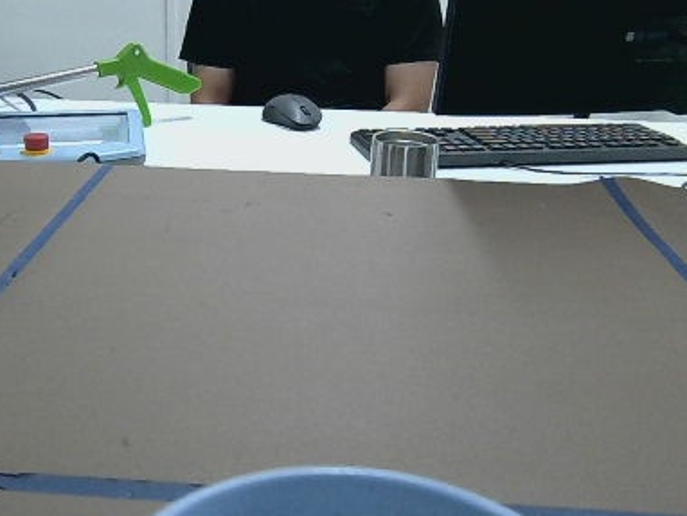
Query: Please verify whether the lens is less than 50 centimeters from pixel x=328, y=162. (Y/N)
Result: N
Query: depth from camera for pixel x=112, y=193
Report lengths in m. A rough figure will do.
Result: approx. 0.60 meters
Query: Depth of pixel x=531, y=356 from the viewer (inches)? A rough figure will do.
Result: approx. 16 inches
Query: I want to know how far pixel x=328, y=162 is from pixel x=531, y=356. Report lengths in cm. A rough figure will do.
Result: approx. 67 centimeters
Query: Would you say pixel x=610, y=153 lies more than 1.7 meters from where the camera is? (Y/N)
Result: N
